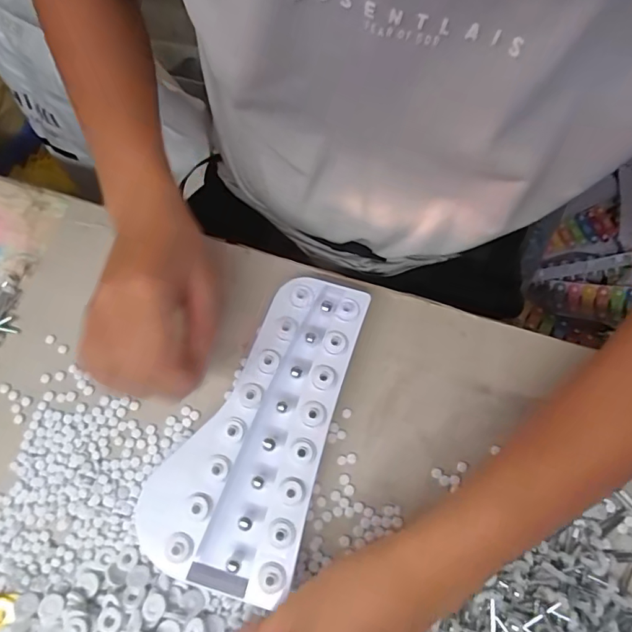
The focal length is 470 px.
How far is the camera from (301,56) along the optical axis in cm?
29.7

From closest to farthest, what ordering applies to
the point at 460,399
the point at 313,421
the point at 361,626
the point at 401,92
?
the point at 361,626 < the point at 401,92 < the point at 313,421 < the point at 460,399

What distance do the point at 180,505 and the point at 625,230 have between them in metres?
1.095

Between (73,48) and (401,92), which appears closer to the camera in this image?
(401,92)

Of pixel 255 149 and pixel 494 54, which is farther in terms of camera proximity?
pixel 255 149

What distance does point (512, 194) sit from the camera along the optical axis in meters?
0.333

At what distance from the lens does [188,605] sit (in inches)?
12.74

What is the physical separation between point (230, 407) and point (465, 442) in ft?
0.594

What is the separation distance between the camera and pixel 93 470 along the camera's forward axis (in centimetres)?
35.9

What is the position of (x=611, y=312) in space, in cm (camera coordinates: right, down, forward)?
(60.0, -0.7, 96.4)

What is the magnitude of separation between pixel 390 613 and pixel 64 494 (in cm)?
25.0

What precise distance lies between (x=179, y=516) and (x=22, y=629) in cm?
13.0

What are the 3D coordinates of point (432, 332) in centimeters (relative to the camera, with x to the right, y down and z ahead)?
(9.4, 1.3, 38.3)

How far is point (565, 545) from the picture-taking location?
34.0cm

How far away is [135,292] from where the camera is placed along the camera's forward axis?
0.273 m

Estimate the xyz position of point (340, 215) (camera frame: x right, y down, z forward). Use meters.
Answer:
(0.021, -0.087, 0.408)

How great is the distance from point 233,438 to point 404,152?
0.781 feet

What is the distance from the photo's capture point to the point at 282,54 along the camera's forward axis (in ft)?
0.979

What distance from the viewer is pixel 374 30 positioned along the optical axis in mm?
267

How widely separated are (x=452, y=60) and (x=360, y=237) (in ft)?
0.557

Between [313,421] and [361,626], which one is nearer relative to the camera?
[361,626]

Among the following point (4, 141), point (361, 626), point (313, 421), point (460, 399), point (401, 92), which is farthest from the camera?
point (4, 141)

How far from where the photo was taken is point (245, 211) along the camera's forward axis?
20.64 inches
